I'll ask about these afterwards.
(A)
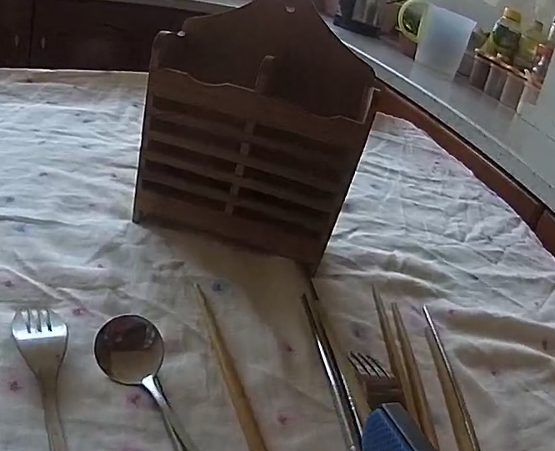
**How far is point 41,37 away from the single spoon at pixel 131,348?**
1173 millimetres

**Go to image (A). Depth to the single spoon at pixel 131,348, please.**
246 millimetres

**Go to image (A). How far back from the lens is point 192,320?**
296 millimetres

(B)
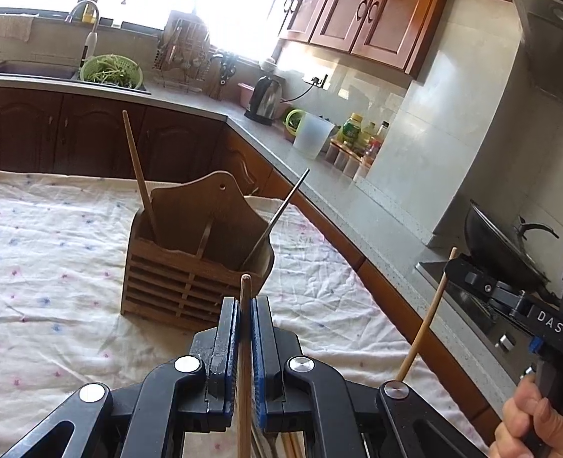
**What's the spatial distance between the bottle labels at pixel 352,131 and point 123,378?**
1354 millimetres

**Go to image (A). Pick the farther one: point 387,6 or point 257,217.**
Point 387,6

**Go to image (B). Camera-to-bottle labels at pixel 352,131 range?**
1367 millimetres

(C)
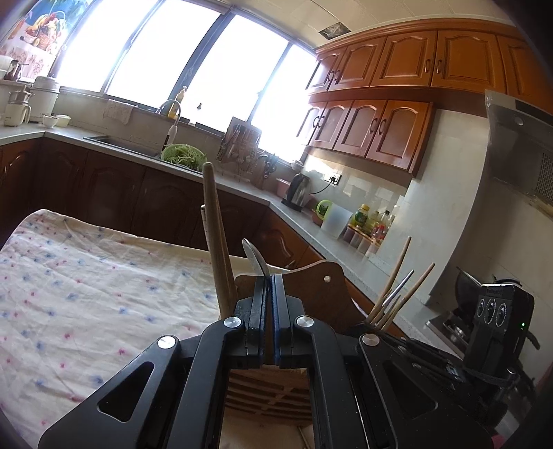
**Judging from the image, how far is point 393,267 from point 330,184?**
988 millimetres

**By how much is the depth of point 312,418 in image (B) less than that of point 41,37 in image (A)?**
1083 millimetres

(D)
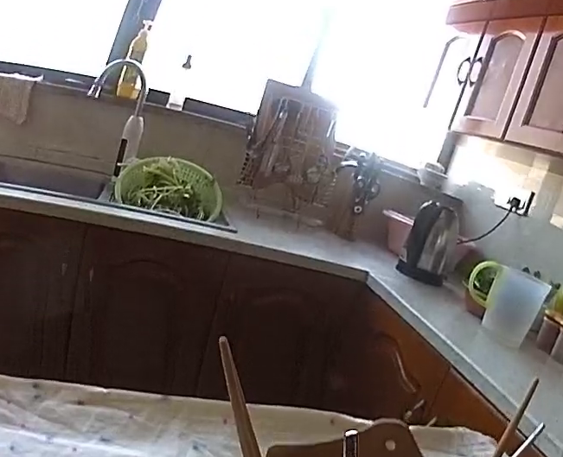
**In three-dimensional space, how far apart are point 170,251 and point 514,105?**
1013 millimetres

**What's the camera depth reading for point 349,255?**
1499 millimetres

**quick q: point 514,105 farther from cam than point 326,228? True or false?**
False

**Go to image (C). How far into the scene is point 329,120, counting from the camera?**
1397 millimetres

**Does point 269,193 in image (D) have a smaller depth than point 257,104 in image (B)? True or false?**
False

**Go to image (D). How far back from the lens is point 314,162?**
1687 millimetres

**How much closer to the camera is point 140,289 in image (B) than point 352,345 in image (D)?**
1055 millimetres

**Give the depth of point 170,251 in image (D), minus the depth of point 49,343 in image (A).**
1029 millimetres

